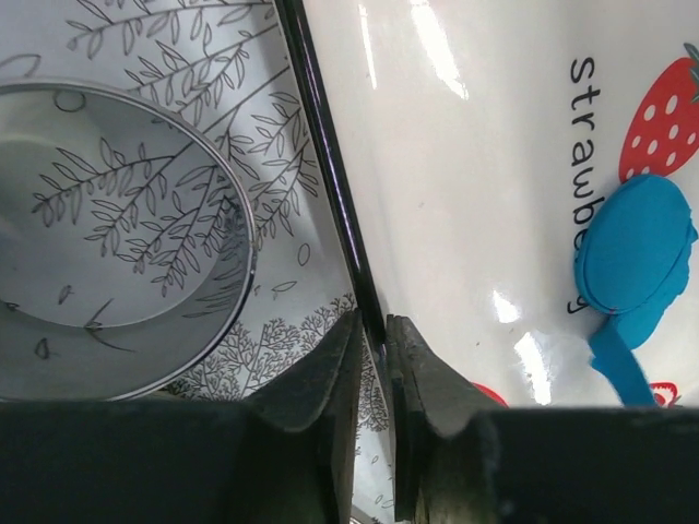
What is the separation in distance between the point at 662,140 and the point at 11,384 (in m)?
0.23

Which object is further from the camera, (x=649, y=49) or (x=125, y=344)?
(x=649, y=49)

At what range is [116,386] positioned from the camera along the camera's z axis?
0.12 metres

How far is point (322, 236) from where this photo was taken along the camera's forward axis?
0.15 metres

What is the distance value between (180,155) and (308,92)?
0.04 meters

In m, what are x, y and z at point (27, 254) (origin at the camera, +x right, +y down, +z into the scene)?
(-0.082, -0.002, 0.126)

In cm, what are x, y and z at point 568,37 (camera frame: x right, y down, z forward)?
(7.5, -7.6, 15.4)

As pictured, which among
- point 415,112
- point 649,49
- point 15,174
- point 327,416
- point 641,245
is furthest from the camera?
point 641,245

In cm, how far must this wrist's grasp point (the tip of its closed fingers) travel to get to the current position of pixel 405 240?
3.2

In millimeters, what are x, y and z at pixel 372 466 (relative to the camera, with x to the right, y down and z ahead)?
(10, 87, 198)

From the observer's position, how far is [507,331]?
0.634ft

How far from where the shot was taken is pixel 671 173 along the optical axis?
0.642 ft

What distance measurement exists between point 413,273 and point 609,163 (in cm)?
9.4

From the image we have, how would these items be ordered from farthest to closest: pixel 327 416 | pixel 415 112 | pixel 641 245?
pixel 641 245 → pixel 415 112 → pixel 327 416

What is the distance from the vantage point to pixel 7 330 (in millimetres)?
123

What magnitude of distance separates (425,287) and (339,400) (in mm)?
95

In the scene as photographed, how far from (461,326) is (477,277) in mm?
21

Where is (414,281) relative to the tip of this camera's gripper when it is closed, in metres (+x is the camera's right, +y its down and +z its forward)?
(0.014, -0.013, 0.019)

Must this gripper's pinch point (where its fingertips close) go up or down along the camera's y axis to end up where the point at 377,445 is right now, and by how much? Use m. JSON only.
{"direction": "down", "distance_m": 0.057}

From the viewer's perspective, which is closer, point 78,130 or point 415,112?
point 78,130

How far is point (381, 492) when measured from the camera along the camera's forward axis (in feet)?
0.68

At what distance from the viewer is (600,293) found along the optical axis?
0.20 meters

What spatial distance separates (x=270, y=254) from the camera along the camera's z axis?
0.15 meters

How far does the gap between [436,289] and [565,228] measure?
2.41 inches

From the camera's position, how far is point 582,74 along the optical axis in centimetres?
16.1

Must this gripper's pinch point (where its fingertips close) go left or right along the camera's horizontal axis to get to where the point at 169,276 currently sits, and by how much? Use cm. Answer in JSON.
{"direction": "left", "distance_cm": 6.1}

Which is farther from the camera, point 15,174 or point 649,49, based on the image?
point 649,49
